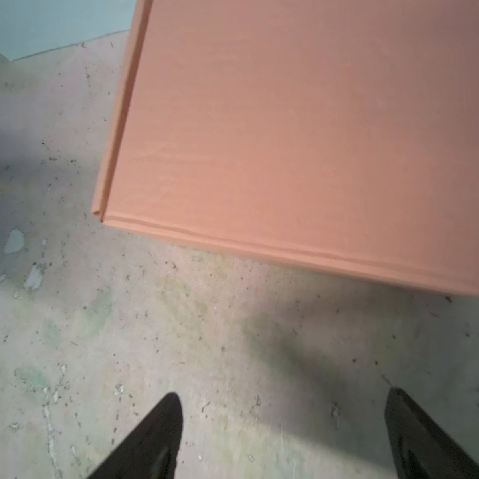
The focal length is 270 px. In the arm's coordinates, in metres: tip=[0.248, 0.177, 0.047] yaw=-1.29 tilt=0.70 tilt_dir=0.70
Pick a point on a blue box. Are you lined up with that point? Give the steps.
Blue box: at (35, 25)
Where the gripper would land, going straight down: (301, 378)
Offset right in the image ≈ -0.179 m
Offset up in the image ≈ 0.212 m
Image right, in the arm's axes = (cos(yaw), sin(yaw)) = (cos(-1.29), sin(-1.29)) = (0.277, -0.961)
Image up, in the arm's axes = (-sin(yaw), cos(yaw)) = (0.961, 0.277)
Move = offset right · image right + offset up · image up = -0.179 · (0.277, -0.961) + 0.212 · (0.961, 0.277) = (0.154, 0.231) m
Goal = tip + move = (0.248, 0.177) + (0.154, 0.231) = (0.402, 0.408) m
Distance to move = √(0.154² + 0.231²) = 0.278 m
Lined up (within 0.02 m)? 0.278 ≥ 0.02, so no
